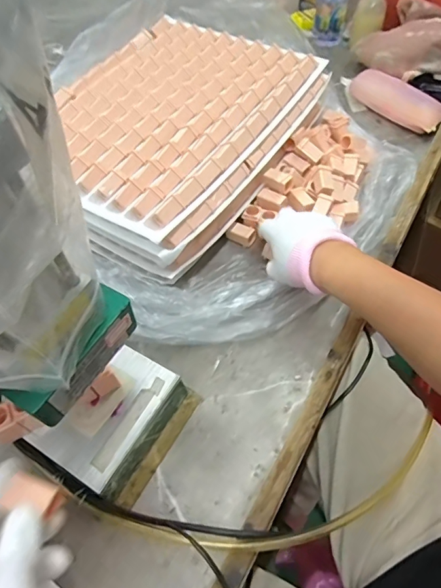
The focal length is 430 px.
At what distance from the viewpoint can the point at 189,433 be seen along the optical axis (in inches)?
17.07

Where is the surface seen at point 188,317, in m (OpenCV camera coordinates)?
(-0.037, 0.026, 0.489)

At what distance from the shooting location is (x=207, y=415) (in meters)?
0.439

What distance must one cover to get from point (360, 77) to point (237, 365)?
1.708 feet

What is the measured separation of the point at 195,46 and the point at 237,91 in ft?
0.456

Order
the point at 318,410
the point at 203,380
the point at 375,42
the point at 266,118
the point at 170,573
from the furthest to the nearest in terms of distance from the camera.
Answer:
1. the point at 375,42
2. the point at 266,118
3. the point at 203,380
4. the point at 318,410
5. the point at 170,573

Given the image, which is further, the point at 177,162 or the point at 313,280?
the point at 177,162

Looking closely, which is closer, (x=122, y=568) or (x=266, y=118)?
(x=122, y=568)

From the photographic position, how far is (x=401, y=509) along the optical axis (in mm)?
456

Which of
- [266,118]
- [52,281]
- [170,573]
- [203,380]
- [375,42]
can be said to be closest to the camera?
[52,281]

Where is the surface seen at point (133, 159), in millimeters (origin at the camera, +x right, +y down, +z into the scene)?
(-104, -161, 515)

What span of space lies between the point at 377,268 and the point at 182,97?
0.358 metres

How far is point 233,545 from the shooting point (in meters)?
0.351

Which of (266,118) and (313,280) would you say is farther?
(266,118)

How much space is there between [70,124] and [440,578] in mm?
636

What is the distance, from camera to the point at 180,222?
47.6 cm

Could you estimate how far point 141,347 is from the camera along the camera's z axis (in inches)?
19.09

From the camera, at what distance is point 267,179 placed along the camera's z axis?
561 millimetres

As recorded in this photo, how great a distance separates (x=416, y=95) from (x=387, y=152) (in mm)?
147

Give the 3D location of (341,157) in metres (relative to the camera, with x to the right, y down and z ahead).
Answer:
(0.165, -0.186, 0.586)

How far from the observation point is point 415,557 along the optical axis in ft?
1.353

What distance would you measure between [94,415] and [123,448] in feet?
0.142

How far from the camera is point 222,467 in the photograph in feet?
1.359
